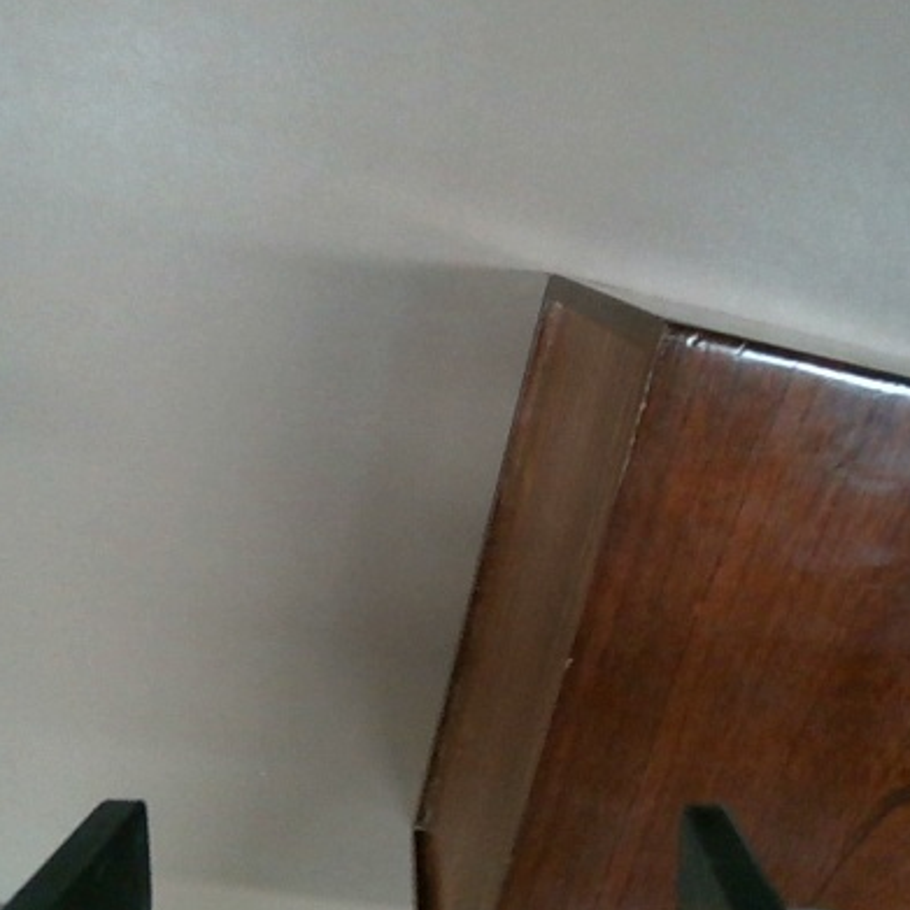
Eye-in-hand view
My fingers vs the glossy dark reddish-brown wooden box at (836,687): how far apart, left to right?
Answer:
It's 13.6 cm to the right.
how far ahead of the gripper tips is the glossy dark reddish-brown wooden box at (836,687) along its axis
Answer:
About 14.5 cm.
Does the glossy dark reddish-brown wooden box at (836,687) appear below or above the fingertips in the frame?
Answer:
The glossy dark reddish-brown wooden box at (836,687) appears above the fingertips in the frame.
